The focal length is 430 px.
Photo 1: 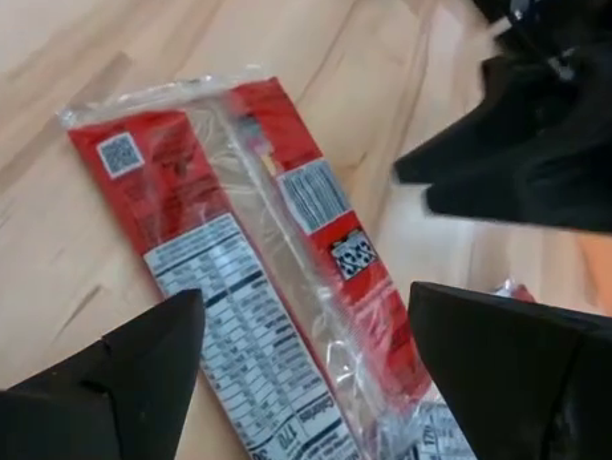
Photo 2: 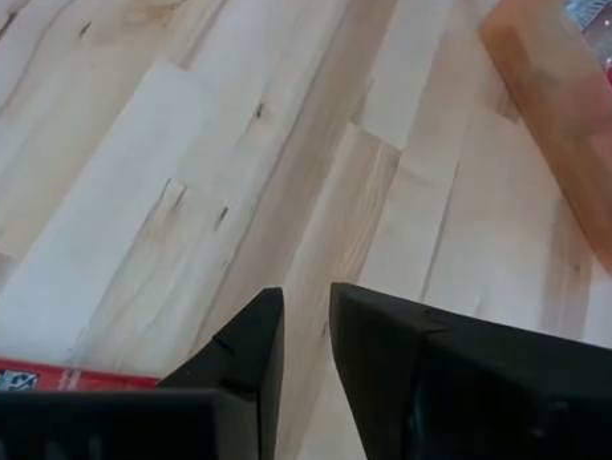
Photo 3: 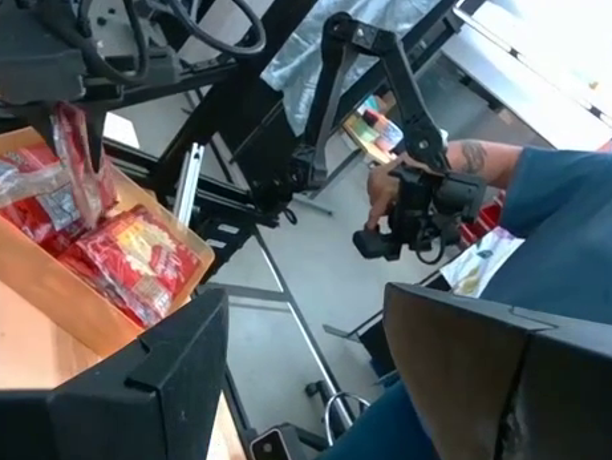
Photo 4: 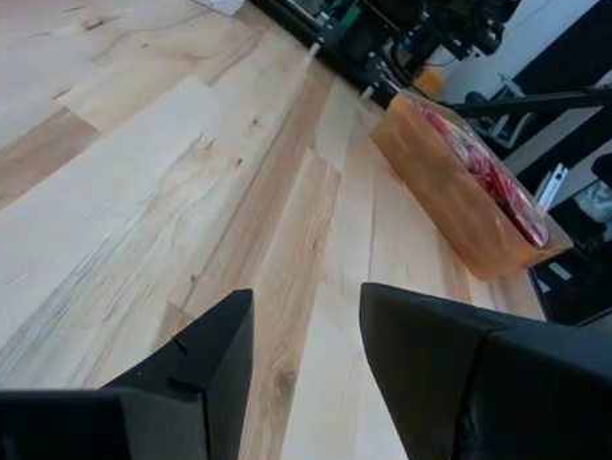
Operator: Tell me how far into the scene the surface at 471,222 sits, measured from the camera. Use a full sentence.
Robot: Relative to the camera, the surface at 471,222 sits at a depth of 19.8 inches.
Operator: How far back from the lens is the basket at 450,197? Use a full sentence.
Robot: The depth of the basket at 450,197 is 20.4 inches.
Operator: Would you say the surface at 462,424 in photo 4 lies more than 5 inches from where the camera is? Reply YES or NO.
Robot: NO
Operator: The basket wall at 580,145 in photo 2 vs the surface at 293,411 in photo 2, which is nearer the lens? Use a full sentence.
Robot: Of the surface at 293,411 in photo 2 and the basket wall at 580,145 in photo 2, the one nearer the lens is the surface at 293,411 in photo 2.
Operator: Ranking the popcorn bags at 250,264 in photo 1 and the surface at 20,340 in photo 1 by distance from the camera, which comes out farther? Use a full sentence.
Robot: Measured from the camera, the farther of the popcorn bags at 250,264 in photo 1 and the surface at 20,340 in photo 1 is the popcorn bags at 250,264 in photo 1.
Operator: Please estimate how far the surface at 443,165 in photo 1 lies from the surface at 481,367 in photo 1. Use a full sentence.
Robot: The vector from the surface at 443,165 in photo 1 to the surface at 481,367 in photo 1 has a length of 7.0 inches.
